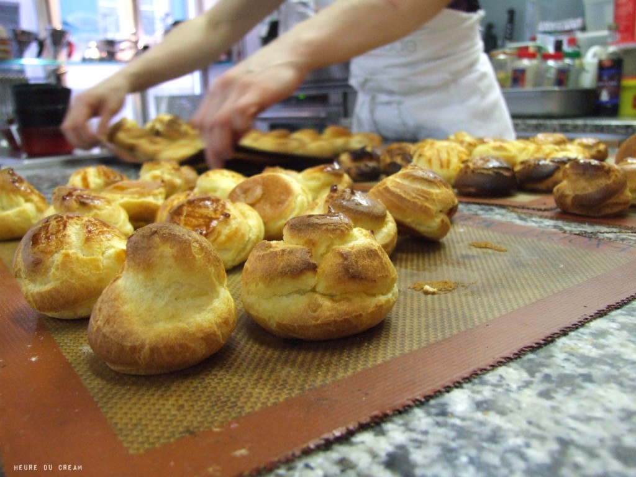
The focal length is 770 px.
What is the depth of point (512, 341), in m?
0.47
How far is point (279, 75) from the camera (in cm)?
80.4
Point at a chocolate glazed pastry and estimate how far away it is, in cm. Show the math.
Location: (592, 189)
Edges: (556, 186), (629, 192)
Size in the image = √((629 − 556)² + (192 − 186)²) = 73 px
Physical size ≈ 6.4 cm
Depth = focal length × physical size / size in the image = 770 × 6.4 / 73 = 67.5 cm
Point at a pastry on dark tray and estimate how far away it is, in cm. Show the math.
Location: (485, 177)
Edges: (455, 177), (515, 178)
Size in the image = √((515 − 455)² + (178 − 177)²) = 60 px
Physical size ≈ 6.1 cm
Depth = focal length × physical size / size in the image = 770 × 6.1 / 60 = 78.3 cm
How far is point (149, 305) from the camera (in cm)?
46.3
